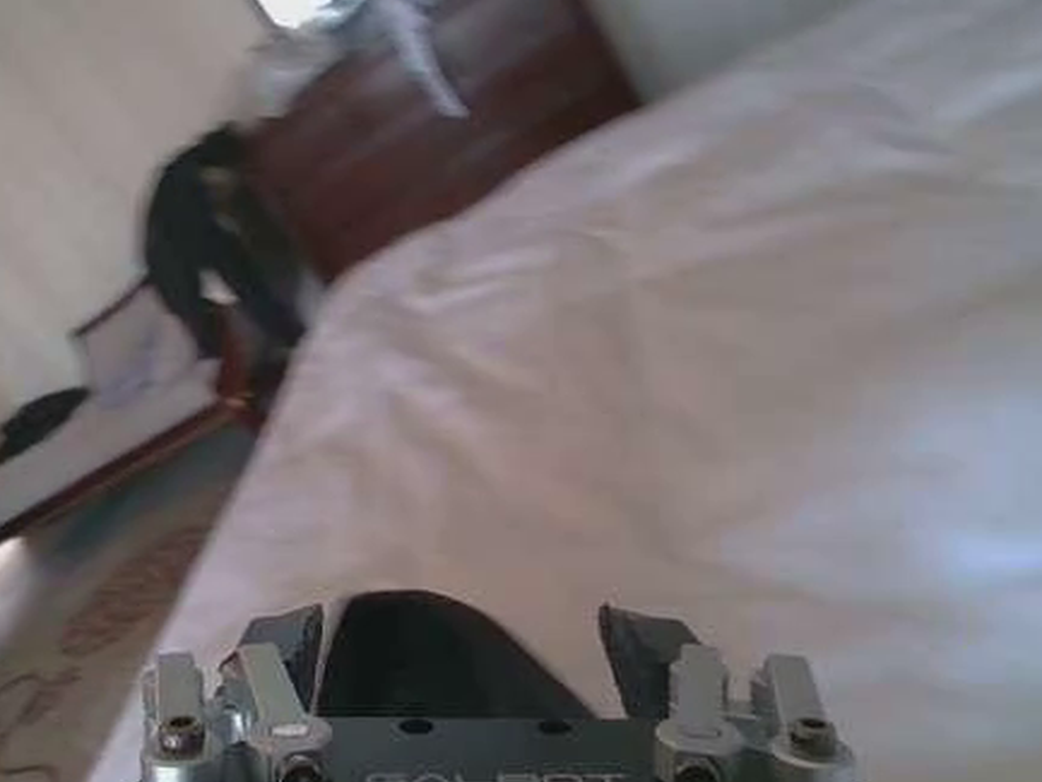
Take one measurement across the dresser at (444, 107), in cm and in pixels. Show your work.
True size ≈ 114.3 cm
Opposite edges: (273, 210), (594, 19)
Apparent size = √((594 − 273)² + (210 − 19)²) = 374 px
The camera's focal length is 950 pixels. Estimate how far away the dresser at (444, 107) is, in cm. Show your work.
Distance from the camera = focal length × true size ÷ apparent size = 950 × 114.3 ÷ 374 = 290.3 cm
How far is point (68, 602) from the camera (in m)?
3.195
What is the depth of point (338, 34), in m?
2.841
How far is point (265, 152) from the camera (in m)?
2.982
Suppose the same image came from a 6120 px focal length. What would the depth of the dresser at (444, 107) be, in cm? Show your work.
Distance from the camera = focal length × true size ÷ apparent size = 6120 × 114.3 ÷ 374 = 1870.4 cm
